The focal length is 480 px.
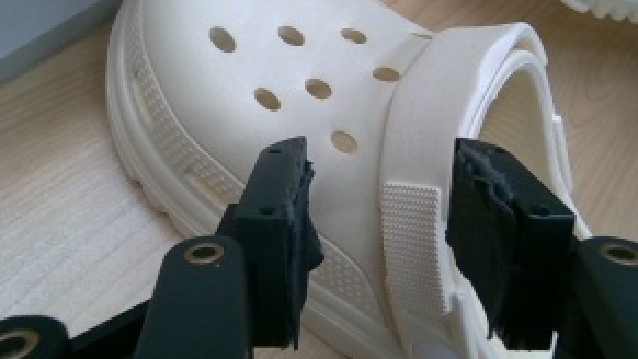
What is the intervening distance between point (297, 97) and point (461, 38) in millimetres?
52

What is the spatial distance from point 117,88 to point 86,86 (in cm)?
3.3

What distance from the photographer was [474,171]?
0.304 ft

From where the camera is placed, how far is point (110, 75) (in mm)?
176

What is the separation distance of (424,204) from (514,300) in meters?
0.045

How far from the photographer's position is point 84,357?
0.065 meters

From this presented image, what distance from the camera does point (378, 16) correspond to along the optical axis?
0.544ft

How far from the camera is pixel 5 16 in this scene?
0.185 metres

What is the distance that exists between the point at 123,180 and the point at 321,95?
90 mm

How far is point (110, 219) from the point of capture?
0.180m

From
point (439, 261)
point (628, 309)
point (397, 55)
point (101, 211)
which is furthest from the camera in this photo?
point (101, 211)

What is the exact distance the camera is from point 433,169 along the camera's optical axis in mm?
121

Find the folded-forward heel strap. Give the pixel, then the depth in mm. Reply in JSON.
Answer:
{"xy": [417, 237], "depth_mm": 123}

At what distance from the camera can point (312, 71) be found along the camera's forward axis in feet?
0.492

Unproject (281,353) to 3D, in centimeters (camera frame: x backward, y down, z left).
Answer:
(-18.3, 6.6, 1.4)

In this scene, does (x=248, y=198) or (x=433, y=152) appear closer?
(x=248, y=198)

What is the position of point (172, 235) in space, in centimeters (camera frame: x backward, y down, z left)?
(-18.5, 2.1, 5.6)

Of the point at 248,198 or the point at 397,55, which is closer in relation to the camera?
the point at 248,198
